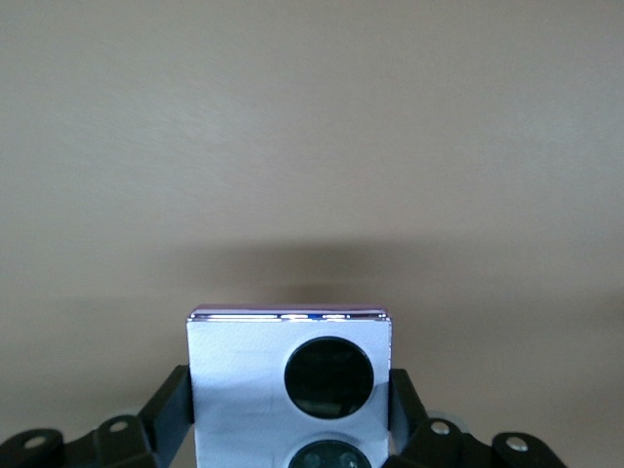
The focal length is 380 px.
Which is at a greater distance from the camera, the spot at pixel (285, 426) or the spot at pixel (78, 431)?
A) the spot at pixel (285, 426) B) the spot at pixel (78, 431)

B

Quick one: depth of the spot at pixel (69, 436)?
A) 37.0 cm B) 53.4 cm C) 25.6 cm

C

How far away from the viewer does the spot at pixel (483, 37) sit?
A) 45.0 cm B) 25.7 cm C) 78.7 cm

B

